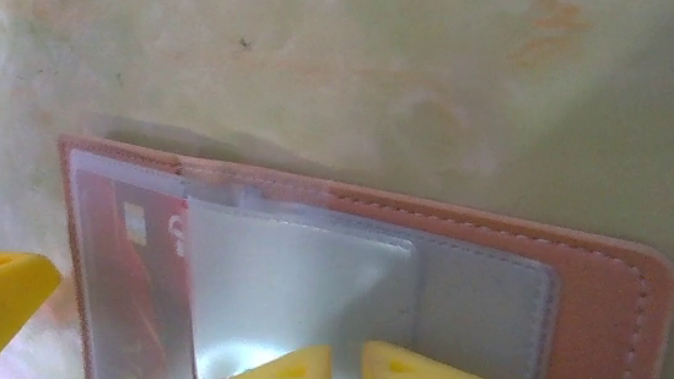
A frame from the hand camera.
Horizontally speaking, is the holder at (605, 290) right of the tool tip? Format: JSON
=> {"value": true}
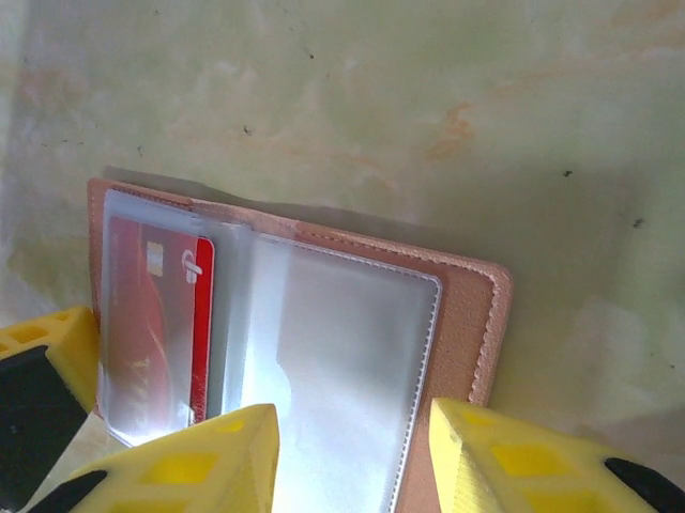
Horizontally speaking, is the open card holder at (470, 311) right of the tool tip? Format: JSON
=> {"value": true}
